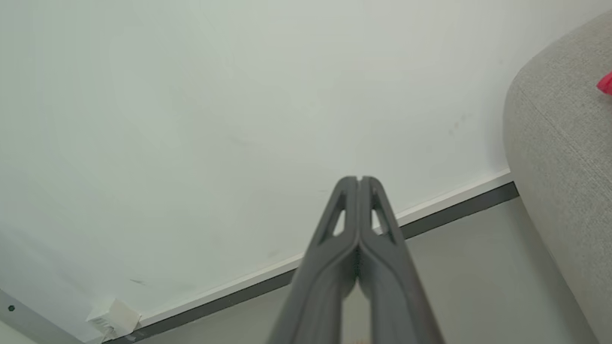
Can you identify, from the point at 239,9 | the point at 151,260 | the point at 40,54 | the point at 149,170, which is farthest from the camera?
the point at 151,260

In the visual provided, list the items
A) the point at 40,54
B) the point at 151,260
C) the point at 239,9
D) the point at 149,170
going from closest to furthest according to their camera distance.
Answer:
the point at 239,9
the point at 40,54
the point at 149,170
the point at 151,260

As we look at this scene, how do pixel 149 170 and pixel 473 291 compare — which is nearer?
pixel 473 291

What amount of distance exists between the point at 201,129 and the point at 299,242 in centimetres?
32.7

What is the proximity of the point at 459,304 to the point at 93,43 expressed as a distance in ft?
2.467

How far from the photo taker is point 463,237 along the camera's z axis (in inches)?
27.74

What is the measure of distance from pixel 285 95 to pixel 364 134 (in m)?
0.155

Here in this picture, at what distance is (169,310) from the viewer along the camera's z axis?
1.023m

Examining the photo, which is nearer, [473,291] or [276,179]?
[473,291]

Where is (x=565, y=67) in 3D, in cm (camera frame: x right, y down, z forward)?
(26.7, -10.9, 33.8)

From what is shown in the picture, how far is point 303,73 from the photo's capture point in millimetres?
611

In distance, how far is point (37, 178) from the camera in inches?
32.25

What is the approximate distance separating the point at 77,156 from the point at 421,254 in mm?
712

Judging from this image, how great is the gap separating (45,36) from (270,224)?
1.674 ft

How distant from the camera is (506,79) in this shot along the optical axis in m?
0.566

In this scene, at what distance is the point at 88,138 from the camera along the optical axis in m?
0.743

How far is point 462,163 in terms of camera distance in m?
0.668

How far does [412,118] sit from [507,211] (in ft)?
0.929

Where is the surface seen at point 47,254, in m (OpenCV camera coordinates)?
(-0.618, 0.199, 0.959)

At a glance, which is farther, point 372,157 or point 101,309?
point 101,309

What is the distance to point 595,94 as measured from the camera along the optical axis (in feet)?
0.938

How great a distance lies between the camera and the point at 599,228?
24.2cm

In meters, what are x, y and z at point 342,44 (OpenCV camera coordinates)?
(0.055, -0.203, 0.574)
